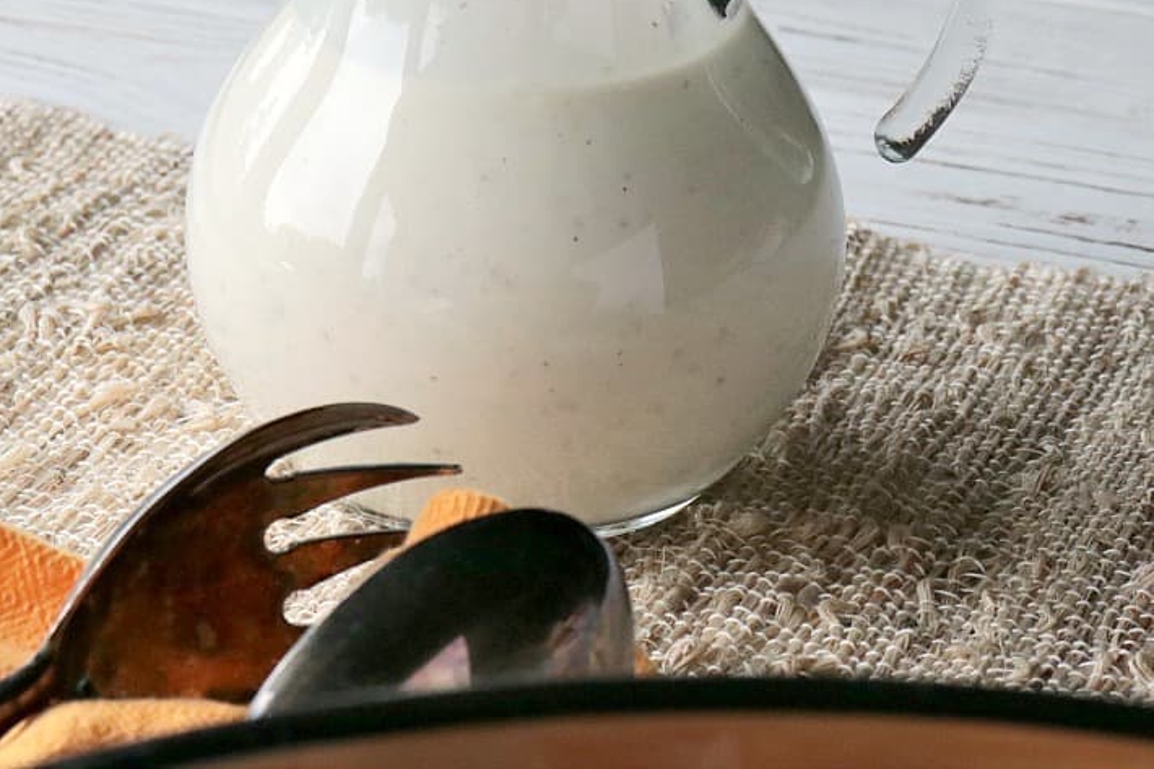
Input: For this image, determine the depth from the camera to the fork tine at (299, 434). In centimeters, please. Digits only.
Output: 45.1
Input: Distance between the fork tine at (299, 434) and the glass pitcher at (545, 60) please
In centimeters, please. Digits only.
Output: 6.8
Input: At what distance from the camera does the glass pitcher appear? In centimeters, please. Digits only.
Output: 47.0
